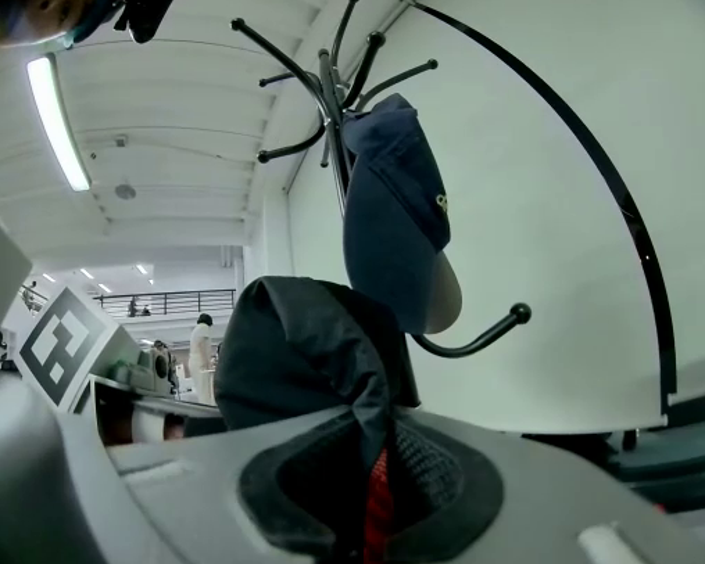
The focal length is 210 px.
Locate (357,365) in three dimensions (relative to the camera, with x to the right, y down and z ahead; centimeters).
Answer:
(0.2, 4.1, 9.9)

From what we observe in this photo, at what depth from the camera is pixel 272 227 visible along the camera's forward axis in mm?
1754

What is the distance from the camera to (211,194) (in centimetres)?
215.3

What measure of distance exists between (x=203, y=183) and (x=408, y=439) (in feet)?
9.04

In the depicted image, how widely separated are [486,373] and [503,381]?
0.04 m

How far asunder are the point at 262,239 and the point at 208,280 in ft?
21.37

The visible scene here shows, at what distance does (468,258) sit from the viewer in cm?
47.8

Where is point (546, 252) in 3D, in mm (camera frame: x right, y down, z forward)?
(386, -69, 322)

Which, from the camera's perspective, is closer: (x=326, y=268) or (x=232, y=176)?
(x=326, y=268)

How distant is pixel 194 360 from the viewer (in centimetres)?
228.5

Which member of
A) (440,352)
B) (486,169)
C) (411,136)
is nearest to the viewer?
(411,136)

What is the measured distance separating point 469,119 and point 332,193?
0.80 m

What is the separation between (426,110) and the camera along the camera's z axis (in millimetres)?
579

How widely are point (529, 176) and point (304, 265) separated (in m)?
1.35

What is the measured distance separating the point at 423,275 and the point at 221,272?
827.6 cm

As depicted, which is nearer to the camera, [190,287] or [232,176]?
[232,176]

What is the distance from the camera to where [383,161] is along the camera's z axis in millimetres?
138

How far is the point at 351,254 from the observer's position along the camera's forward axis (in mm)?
134

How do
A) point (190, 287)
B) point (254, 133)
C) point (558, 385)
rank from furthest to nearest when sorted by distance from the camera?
1. point (190, 287)
2. point (254, 133)
3. point (558, 385)

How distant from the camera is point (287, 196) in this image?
1911 mm

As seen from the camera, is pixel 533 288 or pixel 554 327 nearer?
pixel 554 327

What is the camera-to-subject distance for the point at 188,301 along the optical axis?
6.38 m

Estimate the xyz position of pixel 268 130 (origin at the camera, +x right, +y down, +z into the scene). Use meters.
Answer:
(-0.701, -1.236, 1.501)
